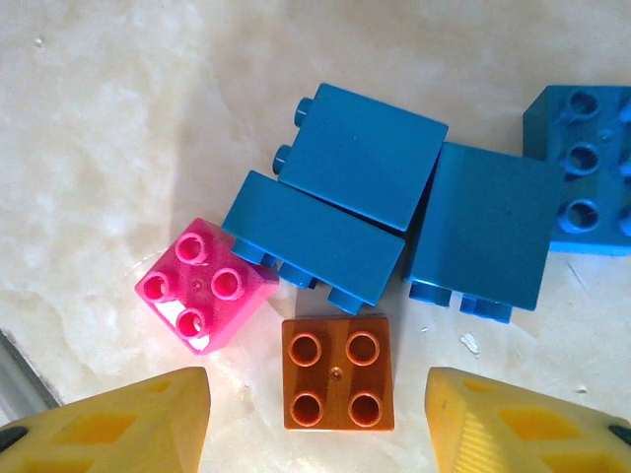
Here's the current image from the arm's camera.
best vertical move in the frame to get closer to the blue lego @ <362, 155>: up
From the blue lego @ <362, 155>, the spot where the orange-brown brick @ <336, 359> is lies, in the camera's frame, 0.007m to the left, 0.057m down and 0.006m forward.
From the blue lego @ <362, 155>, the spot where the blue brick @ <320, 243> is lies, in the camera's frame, 0.011m to the left, 0.024m down and 0.002m back.
